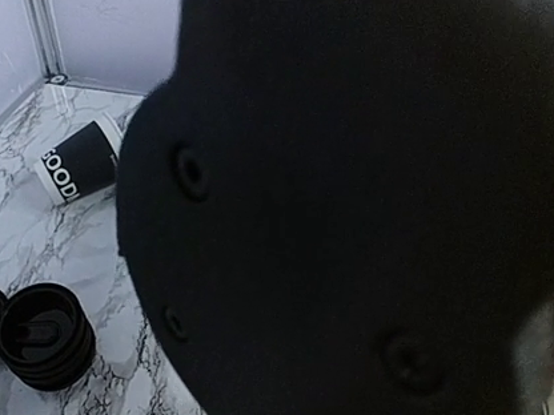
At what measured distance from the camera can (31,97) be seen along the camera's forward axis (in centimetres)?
68.2

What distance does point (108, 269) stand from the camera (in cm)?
46.7

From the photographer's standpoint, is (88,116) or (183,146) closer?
(183,146)

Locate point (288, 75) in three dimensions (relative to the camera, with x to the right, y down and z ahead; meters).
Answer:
(0.001, -0.011, 0.036)

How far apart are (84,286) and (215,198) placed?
455 mm

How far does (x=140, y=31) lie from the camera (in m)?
0.690

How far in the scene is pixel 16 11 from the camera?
63.2cm

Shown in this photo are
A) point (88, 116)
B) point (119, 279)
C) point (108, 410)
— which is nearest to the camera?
point (108, 410)

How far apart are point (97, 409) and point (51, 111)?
496mm

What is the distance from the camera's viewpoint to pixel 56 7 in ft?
2.226

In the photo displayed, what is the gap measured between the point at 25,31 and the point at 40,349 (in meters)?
0.595

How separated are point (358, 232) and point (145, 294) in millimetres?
45

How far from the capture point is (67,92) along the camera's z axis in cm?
69.3

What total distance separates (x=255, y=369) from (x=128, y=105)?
2.236 ft

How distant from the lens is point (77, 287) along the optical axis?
44.5 cm

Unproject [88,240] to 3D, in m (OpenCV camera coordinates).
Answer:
(-0.218, 0.036, 0.490)

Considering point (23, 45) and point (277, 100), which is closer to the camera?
point (277, 100)

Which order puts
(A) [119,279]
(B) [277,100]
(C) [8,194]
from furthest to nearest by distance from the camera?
(C) [8,194], (A) [119,279], (B) [277,100]

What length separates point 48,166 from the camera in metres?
0.477

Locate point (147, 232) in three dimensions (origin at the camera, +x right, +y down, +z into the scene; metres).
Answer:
(-0.018, 0.003, 0.061)

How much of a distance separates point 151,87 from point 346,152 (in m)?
0.797

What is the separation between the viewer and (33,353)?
0.346 metres

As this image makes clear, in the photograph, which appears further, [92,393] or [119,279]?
[119,279]
